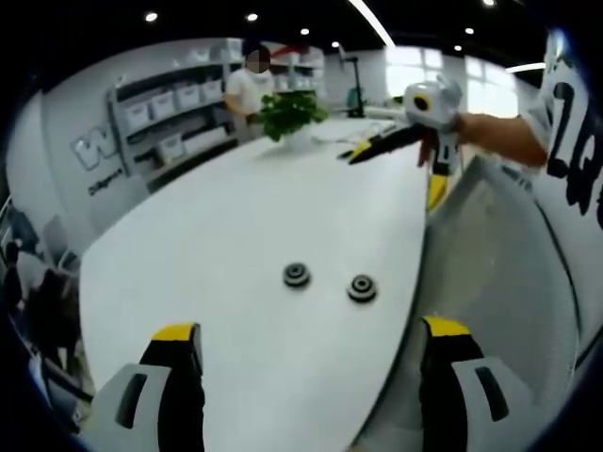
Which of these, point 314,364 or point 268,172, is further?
point 268,172

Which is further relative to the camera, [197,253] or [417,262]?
[197,253]

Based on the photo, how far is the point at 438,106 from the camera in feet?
0.576

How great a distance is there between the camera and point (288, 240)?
395 millimetres

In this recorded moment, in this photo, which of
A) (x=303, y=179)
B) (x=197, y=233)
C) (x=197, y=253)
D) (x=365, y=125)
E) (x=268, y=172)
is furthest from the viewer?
(x=365, y=125)

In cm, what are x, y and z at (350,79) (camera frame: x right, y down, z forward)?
(96.0, -330.7, 336.3)

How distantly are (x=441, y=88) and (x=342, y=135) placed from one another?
999 mm

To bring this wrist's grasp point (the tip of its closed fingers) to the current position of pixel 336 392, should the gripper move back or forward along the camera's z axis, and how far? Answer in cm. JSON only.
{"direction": "forward", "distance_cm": 5.6}

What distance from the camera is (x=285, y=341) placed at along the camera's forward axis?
0.764 feet

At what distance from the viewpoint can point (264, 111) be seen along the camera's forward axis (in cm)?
79.2

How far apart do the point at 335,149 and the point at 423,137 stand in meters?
0.664

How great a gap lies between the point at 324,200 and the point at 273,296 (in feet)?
0.952

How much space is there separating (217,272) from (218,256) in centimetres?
4.7

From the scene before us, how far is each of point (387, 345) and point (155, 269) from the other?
48.8cm

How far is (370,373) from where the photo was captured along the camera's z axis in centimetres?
18.3

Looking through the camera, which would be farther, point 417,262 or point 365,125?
point 365,125

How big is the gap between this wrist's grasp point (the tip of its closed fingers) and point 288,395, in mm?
145

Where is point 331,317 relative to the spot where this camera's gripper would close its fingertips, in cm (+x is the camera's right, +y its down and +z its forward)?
(3.0, 5.9, 13.8)

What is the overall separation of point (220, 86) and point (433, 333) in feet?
8.863

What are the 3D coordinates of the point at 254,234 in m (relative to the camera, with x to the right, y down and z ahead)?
(-0.113, 0.005, 0.428)

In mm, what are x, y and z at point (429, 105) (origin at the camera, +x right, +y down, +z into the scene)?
(159, -163, 186)

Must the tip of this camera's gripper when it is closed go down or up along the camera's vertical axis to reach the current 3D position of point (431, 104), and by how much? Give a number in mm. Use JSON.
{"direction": "up", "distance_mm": 222}

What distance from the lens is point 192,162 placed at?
2268mm

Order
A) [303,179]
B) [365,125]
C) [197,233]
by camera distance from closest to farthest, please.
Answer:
[197,233] → [303,179] → [365,125]

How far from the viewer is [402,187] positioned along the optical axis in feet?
1.663

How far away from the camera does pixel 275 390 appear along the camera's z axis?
0.587 feet

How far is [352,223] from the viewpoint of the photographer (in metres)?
0.410
